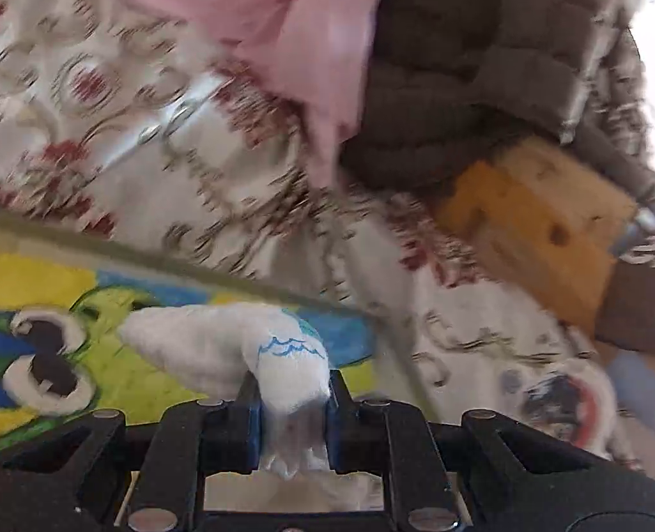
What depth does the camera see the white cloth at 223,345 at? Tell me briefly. 14.8 cm or so.
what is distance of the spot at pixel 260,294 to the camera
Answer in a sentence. It's about 37.9 cm away.
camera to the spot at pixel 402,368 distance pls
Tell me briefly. Around 36.5 cm.
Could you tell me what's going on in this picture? A black gripper holds a piece of white fabric above a colourful cartoon-printed surface, with patterned, pink and dark quilted fabrics around it.
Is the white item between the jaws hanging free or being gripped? Gripped, bent over
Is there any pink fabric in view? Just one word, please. Yes
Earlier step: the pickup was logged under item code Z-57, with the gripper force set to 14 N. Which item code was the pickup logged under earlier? The pickup was logged under item code Z-57.
